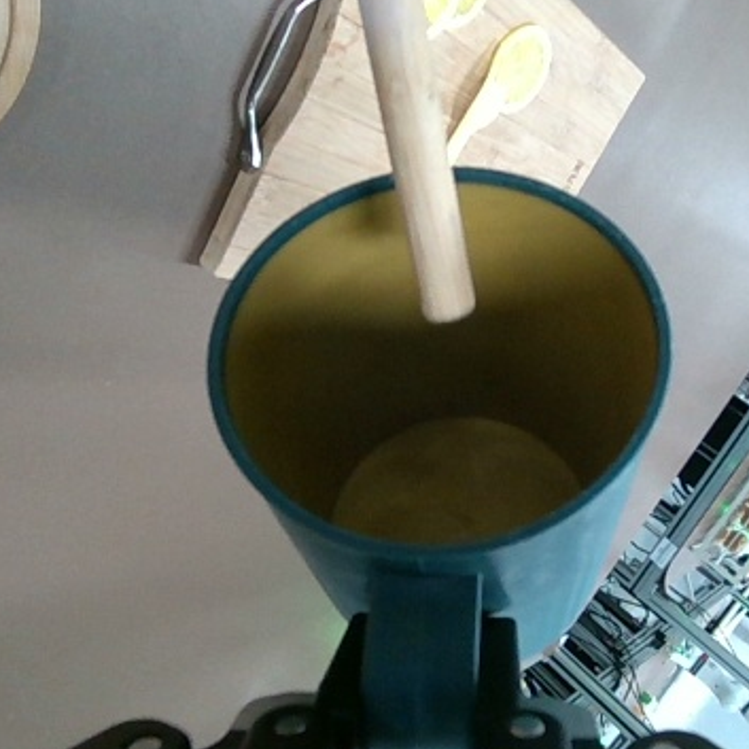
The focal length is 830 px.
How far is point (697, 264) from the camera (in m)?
1.075
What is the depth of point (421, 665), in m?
0.124
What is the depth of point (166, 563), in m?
0.601
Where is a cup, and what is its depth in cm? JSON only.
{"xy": [444, 467], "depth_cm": 20.7}
